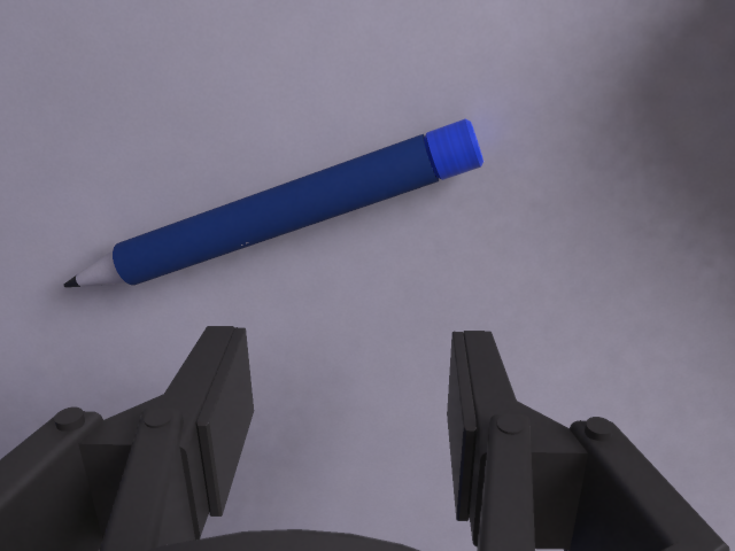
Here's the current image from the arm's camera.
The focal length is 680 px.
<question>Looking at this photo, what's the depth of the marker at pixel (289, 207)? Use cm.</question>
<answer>Roughly 16.6 cm</answer>
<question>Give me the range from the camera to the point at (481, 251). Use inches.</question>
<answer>Roughly 7.1 in</answer>
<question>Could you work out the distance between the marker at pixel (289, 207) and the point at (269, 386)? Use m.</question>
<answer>Roughly 0.066 m</answer>
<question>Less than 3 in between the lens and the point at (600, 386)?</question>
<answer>No</answer>
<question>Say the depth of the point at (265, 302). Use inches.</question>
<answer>Roughly 7.6 in</answer>
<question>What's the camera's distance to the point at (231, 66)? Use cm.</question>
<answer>Roughly 16.3 cm</answer>
